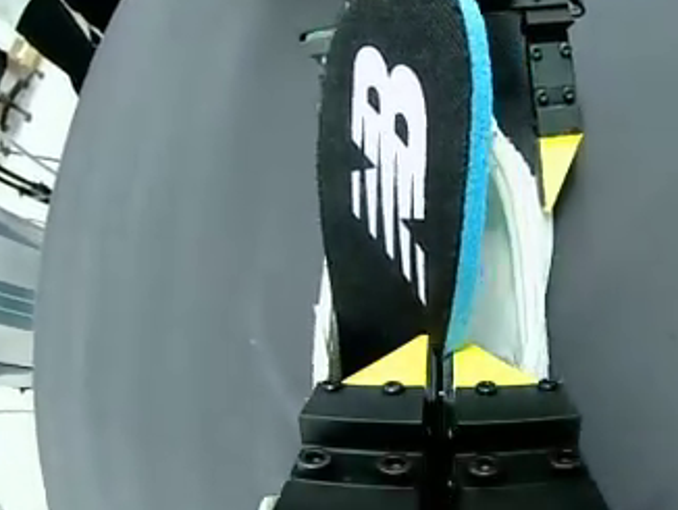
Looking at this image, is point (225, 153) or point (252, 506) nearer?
point (252, 506)

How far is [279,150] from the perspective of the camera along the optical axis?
296 millimetres

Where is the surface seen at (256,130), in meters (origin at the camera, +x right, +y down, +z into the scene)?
(-0.063, -0.089, 0.311)

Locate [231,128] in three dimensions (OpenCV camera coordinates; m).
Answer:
(-0.086, -0.094, 0.324)

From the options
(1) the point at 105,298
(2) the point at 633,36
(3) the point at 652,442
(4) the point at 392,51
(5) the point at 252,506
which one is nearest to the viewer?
(4) the point at 392,51

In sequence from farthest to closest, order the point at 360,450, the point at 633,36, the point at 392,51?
1. the point at 633,36
2. the point at 392,51
3. the point at 360,450

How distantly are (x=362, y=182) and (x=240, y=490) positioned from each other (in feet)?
0.797

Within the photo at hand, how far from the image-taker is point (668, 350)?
0.544 ft

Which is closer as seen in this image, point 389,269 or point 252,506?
point 389,269

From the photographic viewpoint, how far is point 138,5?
1.583 ft

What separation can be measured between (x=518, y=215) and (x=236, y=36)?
32.1cm

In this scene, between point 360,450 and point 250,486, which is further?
point 250,486

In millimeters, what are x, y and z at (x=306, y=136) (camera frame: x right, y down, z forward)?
(-23, -78, 287)

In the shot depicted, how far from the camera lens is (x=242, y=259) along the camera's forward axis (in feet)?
0.958

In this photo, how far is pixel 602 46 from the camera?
205mm

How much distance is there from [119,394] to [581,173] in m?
0.384

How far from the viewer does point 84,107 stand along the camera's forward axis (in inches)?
18.61

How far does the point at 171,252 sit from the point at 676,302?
335 millimetres

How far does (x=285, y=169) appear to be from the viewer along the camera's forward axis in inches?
11.41

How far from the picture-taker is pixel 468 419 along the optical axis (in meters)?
0.078

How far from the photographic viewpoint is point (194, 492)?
0.921 ft

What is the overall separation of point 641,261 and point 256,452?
0.252m

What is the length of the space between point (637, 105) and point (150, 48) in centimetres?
47.3
